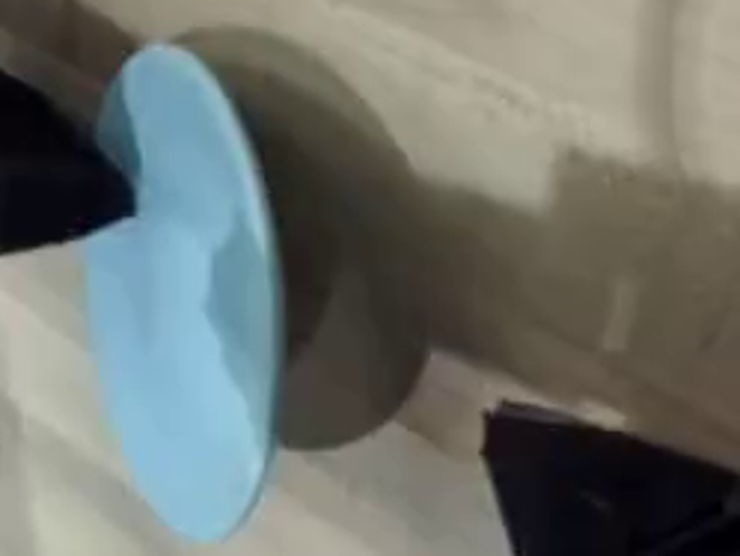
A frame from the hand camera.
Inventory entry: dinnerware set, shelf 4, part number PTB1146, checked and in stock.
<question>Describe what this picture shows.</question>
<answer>A dark gripper holds a light blue plate tilted on its edge above a pale wood-look surface, with shadows falling across it.</answer>
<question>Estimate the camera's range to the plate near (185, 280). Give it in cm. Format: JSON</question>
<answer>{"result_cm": 25.4}</answer>
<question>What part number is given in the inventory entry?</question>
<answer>PTB1146</answer>
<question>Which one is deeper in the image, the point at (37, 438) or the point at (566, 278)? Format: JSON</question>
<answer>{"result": "point at (37, 438)"}</answer>
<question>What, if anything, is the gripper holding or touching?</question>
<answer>It appears to be holding or touching a light blue plate.</answer>
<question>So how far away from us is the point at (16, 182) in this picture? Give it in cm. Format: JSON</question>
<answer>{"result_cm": 24.2}</answer>
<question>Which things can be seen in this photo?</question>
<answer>A light blue plate, two dark gripper fingers and a pale wood-look surface.</answer>
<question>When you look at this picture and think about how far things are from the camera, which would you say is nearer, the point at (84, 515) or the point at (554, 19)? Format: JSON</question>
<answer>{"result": "point at (554, 19)"}</answer>
